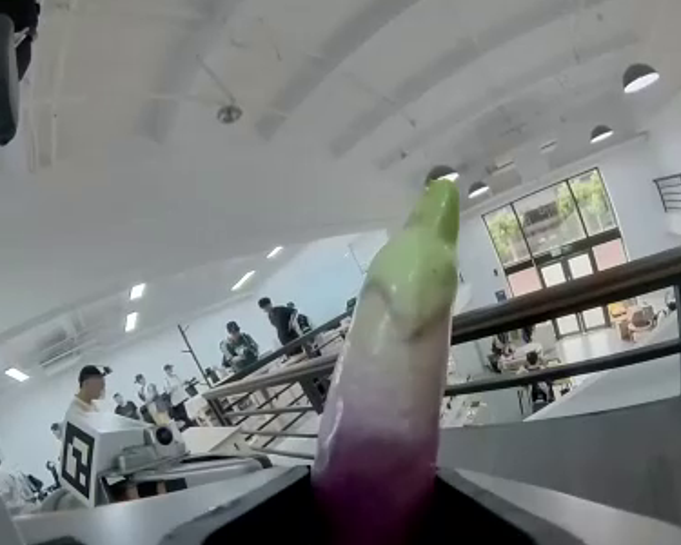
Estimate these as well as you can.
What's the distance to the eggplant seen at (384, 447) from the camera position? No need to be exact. The eggplant seen at (384, 447) has a depth from the camera of 0.08 m.
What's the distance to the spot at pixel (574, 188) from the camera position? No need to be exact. The spot at pixel (574, 188) has a depth from the camera of 5.55 m.
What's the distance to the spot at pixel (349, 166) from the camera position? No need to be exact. The spot at pixel (349, 166) has a depth from the camera of 5.01 m.
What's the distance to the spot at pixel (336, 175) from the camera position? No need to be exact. The spot at pixel (336, 175) has a depth from the camera of 4.74 m.
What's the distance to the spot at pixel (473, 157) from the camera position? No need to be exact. The spot at pixel (473, 157) has a depth from the camera of 5.97 m.
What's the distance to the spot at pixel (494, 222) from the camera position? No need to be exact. The spot at pixel (494, 222) has a depth from the camera of 6.50 m.
